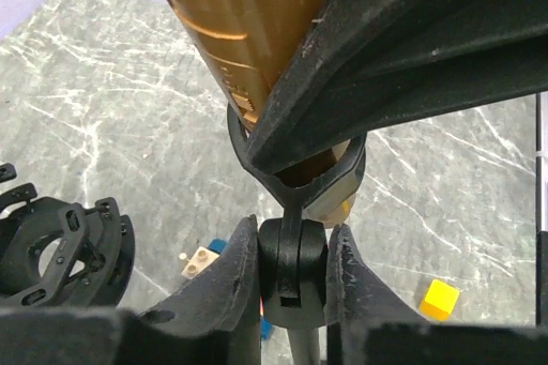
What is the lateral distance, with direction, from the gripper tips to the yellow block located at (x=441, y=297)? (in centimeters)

right by 11.3 cm

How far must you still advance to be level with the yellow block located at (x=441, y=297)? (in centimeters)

9.9 cm

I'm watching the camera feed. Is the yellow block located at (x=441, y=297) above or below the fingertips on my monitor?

below

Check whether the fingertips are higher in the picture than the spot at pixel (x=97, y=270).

yes

